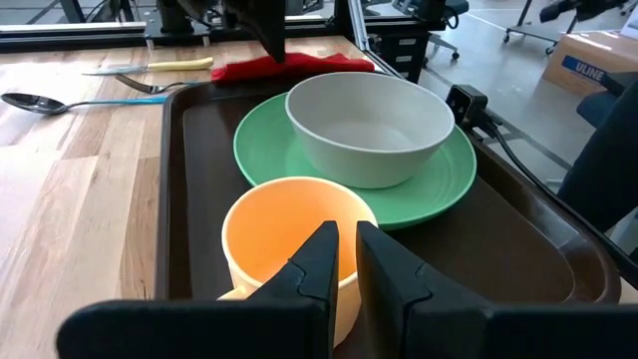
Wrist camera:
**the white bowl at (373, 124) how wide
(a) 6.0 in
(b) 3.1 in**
a

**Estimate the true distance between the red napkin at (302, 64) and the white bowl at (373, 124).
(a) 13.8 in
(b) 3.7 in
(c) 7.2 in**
c

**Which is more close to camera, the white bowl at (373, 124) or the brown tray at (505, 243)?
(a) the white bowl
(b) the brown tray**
b

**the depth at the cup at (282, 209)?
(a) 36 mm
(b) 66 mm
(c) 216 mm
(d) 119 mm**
c

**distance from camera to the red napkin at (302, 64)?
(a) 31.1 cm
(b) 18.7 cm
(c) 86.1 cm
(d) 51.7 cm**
d

